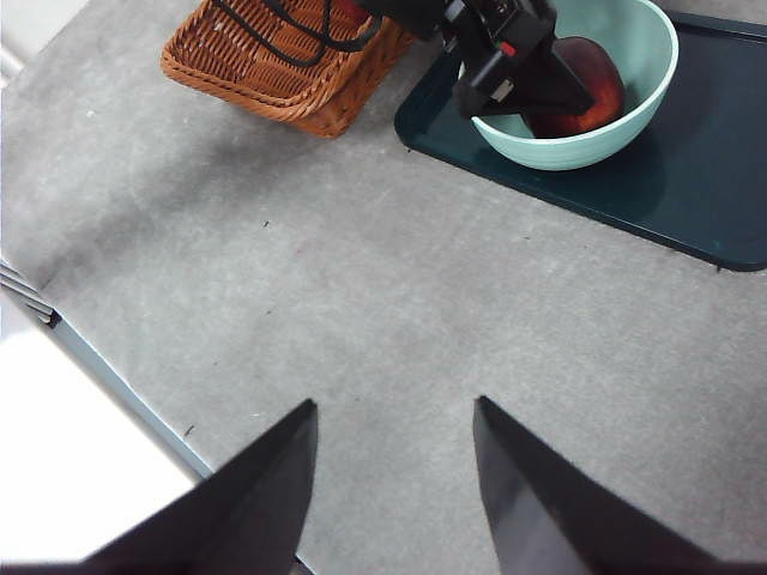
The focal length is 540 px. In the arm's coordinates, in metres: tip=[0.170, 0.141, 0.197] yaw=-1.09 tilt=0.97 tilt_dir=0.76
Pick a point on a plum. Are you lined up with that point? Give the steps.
Plum: at (587, 66)
Spot straight below the gripper: (525, 523)
Error right in the picture ≈ 0.072 m
Error up in the picture ≈ 0.221 m
Picture right, in the arm's axes = (cos(yaw), sin(yaw)) = (cos(-1.09), sin(-1.09)) = (0.462, -0.887)
Picture up, in the arm's axes = (-sin(yaw), cos(yaw)) = (0.887, 0.462)
Move = error right * picture right + error up * picture up = 0.072 * (0.462, -0.887) + 0.221 * (0.887, 0.462) = (0.229, 0.038) m
Target = tip + move = (0.170, 0.141) + (0.229, 0.038) = (0.399, 0.179) m
Length of the move = sqrt(0.229^2 + 0.038^2) = 0.232 m
Lined up (within 0.02 m)? 0.232 >= 0.02, so no
